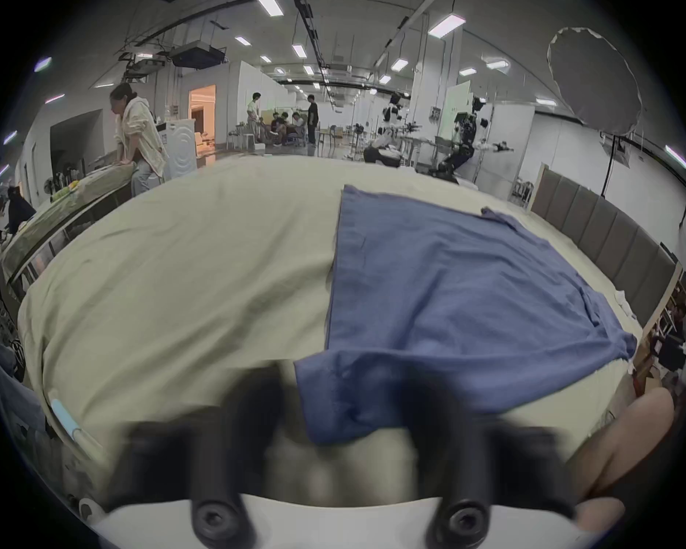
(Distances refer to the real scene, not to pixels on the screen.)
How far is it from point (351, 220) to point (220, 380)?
0.27m

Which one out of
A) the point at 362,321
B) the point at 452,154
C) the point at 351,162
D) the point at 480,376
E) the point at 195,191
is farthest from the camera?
the point at 452,154

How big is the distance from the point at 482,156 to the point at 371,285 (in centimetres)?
399.5

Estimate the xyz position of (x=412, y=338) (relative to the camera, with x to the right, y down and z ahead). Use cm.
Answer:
(5.5, 5.1, 15.5)

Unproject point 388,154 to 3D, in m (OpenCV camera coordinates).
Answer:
(0.883, -2.305, 3.516)

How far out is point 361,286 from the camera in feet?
0.64

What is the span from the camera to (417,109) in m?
4.44

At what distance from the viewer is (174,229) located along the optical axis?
241mm

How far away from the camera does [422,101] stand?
4254 mm

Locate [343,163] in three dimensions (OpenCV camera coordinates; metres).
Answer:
(0.004, -0.486, 0.831)

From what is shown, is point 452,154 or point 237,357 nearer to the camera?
point 237,357

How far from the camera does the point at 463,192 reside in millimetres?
777

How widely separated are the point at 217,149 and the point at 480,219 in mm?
7568

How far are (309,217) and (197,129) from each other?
27.759 ft

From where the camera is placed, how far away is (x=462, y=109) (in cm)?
250.5

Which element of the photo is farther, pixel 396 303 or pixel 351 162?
pixel 351 162

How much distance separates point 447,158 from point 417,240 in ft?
9.32

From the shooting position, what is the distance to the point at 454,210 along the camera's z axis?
1.496ft

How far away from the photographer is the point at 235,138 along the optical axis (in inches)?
187.12

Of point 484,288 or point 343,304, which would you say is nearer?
point 343,304

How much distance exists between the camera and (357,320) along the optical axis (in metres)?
0.16

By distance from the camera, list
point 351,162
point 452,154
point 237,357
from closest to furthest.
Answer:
1. point 237,357
2. point 351,162
3. point 452,154
